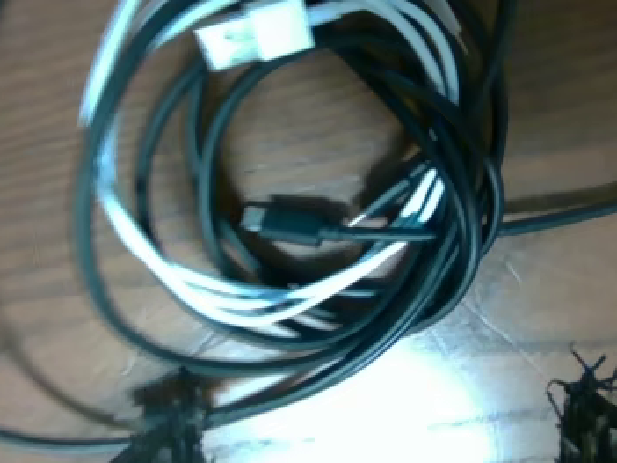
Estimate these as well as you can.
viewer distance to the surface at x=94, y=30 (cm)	18.9
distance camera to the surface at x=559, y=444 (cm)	7.9
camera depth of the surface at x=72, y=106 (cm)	19.4
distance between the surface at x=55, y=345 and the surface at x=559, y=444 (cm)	18.1
